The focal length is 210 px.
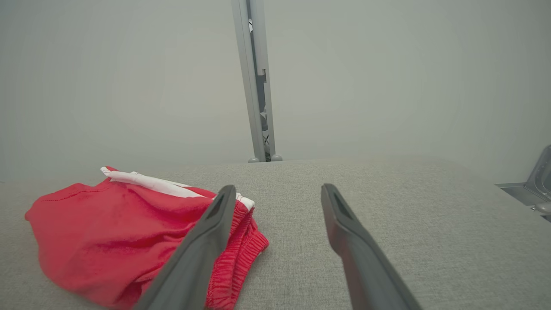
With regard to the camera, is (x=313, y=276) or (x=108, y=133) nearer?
(x=313, y=276)

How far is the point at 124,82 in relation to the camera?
598 mm

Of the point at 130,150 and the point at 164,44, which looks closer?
the point at 164,44

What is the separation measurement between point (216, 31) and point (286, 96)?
0.247 meters

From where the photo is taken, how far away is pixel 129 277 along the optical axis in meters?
0.143

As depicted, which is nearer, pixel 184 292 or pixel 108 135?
pixel 184 292

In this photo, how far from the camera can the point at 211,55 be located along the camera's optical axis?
57.0cm

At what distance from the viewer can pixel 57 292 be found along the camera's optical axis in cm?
18.2

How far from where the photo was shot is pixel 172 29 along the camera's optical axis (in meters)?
0.538

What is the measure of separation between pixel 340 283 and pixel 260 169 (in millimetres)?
238

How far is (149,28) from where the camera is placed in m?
0.535

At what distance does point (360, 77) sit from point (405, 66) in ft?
0.402

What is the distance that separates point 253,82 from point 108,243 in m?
0.551

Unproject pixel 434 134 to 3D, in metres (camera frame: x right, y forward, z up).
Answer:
(0.518, 0.673, 0.124)

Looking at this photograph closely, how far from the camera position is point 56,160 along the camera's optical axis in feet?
2.333

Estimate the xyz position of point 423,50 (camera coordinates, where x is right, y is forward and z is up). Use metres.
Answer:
(0.404, 0.556, 0.333)

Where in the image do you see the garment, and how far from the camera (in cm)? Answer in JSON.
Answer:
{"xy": [116, 232], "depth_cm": 17.6}

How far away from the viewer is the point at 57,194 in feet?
0.956
